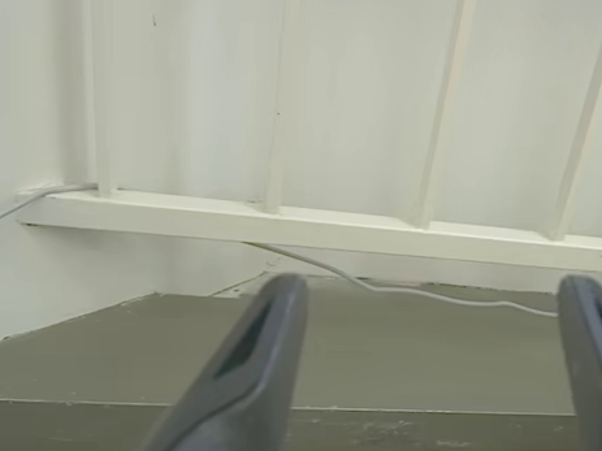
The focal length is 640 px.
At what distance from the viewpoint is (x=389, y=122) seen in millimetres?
906

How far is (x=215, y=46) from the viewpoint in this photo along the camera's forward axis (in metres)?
0.850

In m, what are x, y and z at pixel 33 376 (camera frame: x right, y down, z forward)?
(-0.299, 0.171, 0.758)

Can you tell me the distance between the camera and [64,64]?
72.7 centimetres

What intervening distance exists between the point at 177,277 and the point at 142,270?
0.197 feet

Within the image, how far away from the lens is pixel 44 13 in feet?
2.281

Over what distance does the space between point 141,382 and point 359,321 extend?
0.312 meters

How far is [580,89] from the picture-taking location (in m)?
0.846

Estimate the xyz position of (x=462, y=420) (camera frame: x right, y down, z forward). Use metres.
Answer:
(0.196, 0.240, 0.749)

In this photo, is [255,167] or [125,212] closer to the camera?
[125,212]

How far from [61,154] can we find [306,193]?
1.060ft

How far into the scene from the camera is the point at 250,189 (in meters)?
0.963

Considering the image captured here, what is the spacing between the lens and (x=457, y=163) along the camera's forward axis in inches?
35.46

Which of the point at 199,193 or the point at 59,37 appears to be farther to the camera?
the point at 199,193

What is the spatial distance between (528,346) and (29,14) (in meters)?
0.742

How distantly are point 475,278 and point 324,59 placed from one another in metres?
0.457

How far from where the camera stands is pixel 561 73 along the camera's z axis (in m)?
0.828

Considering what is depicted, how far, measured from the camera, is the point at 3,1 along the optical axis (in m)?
0.665

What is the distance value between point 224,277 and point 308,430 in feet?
1.098

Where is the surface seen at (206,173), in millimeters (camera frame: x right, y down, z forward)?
(-129, -72, 923)
